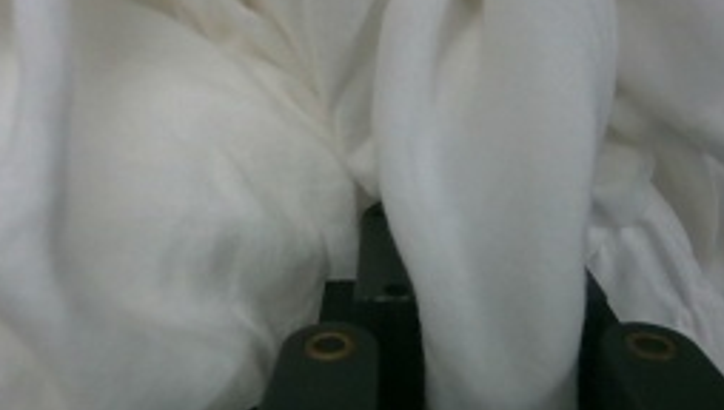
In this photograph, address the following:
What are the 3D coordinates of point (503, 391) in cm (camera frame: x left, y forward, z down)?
(-1.8, 7.8, 2.4)

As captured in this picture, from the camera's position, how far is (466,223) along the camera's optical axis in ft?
0.270

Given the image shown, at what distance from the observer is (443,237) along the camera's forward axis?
83mm

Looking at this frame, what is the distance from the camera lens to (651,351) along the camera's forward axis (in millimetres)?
70

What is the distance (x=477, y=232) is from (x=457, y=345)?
15 millimetres

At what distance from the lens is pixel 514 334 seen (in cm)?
7.8

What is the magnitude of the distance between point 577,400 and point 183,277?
0.197 ft

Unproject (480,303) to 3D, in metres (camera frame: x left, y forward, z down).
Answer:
(-0.015, 0.080, 0.013)

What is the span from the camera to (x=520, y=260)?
0.258ft

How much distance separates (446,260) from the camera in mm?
82

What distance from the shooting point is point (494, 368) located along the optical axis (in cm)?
7.9

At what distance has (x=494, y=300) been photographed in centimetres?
7.9

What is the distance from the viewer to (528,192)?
7.9 cm

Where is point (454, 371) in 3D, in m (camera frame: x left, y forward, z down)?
(-0.012, 0.080, 0.022)

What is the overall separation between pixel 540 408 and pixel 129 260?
63 millimetres
